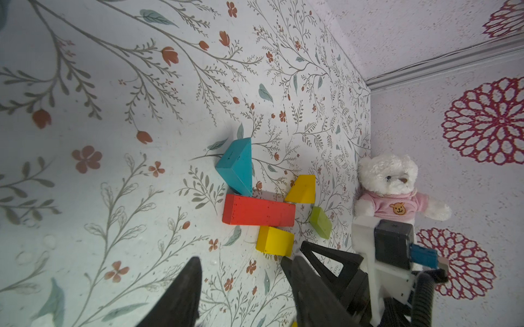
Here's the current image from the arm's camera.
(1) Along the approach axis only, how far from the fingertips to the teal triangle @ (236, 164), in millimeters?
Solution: approx. 94 mm
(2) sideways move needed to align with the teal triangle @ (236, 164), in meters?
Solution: left by 0.013 m
